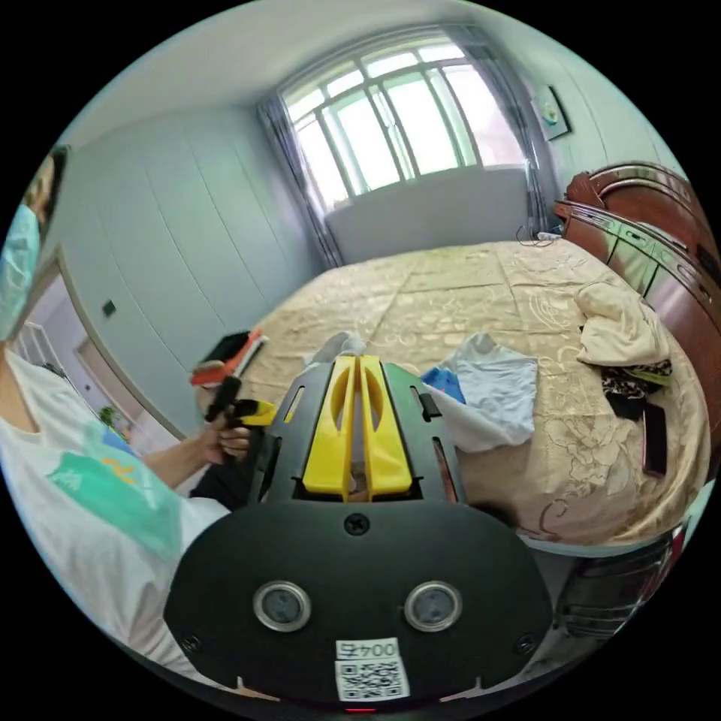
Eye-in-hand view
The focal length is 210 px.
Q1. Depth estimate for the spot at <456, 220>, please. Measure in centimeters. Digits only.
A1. 167

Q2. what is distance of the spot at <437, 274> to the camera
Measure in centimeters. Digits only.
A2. 106

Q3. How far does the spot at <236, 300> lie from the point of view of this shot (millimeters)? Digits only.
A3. 1844

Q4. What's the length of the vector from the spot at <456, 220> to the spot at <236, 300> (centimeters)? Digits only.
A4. 235

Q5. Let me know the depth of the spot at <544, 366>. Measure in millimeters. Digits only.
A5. 427

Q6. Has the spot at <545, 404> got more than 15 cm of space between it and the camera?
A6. yes

